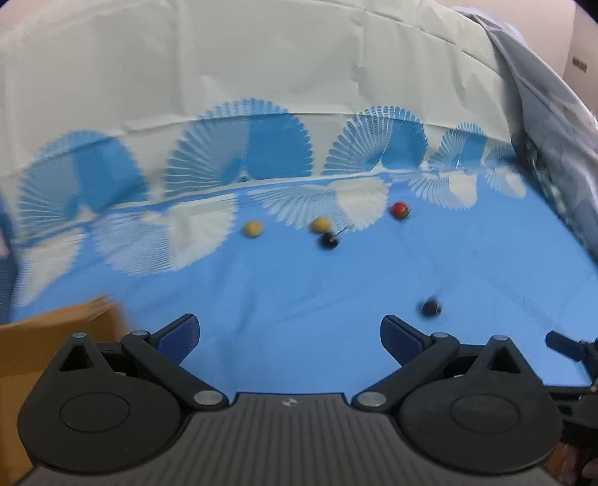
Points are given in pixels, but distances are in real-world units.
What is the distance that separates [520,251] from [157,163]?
2.385 feet

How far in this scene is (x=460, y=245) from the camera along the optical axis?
0.450m

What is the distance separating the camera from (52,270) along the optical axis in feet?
1.127

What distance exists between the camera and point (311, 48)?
0.377 m

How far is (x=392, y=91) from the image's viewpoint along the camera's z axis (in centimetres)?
46.7

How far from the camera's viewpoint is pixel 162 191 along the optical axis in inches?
16.75

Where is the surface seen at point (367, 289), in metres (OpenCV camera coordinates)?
(0.107, 0.056, 0.379)

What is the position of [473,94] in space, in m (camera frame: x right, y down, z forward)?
(0.473, -0.404, 0.525)

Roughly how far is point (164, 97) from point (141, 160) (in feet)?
0.349

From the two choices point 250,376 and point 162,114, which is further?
point 162,114

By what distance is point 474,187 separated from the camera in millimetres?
590

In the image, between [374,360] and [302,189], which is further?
[302,189]

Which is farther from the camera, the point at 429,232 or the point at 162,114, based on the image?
the point at 429,232

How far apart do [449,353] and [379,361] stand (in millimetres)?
258

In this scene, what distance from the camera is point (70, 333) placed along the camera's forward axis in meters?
0.189

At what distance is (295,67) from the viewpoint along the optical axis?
1.278 feet

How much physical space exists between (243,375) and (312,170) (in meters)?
0.387
